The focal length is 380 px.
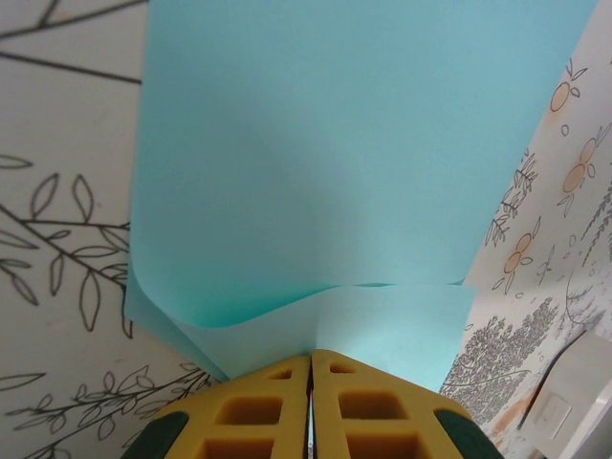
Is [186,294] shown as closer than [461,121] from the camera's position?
Yes

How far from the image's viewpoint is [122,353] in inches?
2.48

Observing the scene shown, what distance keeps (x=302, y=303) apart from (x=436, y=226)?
4.2 cm

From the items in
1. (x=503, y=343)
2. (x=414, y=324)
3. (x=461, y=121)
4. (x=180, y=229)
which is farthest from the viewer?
(x=503, y=343)

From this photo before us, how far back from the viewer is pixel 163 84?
0.161 ft

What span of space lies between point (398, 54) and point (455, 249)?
0.062m

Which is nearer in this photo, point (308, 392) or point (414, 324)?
point (308, 392)

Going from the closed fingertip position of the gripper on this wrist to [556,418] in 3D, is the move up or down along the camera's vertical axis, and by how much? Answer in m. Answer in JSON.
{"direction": "down", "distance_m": 0.090}

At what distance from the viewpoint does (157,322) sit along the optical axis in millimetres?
64

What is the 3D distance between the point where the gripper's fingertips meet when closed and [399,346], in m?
0.035

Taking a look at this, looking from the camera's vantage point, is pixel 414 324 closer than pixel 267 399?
No

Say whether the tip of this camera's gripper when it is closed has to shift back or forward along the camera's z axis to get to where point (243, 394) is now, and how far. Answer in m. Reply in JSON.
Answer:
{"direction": "back", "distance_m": 0.022}

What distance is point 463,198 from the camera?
0.327 feet

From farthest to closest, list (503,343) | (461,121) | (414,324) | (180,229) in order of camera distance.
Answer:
(503,343) → (414,324) → (461,121) → (180,229)

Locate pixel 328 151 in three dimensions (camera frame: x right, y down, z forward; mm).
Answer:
(5, -14, 69)

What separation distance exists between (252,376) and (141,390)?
0.021 meters

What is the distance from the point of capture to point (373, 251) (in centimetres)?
8.8

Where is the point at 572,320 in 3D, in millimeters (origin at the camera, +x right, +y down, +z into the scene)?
(163, 55, 225)

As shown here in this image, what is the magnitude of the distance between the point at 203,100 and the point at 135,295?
32 millimetres

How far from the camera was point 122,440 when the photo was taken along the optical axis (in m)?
0.071

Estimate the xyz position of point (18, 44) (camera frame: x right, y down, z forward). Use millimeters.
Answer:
(-30, -20, 40)

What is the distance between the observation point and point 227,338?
0.074 m

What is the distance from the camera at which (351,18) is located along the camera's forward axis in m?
0.060

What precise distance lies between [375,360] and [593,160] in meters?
0.110

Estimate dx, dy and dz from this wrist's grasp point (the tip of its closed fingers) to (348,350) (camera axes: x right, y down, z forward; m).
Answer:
(0.010, -0.003, 0.006)

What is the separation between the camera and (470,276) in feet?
0.401

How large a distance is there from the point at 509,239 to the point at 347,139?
85 millimetres
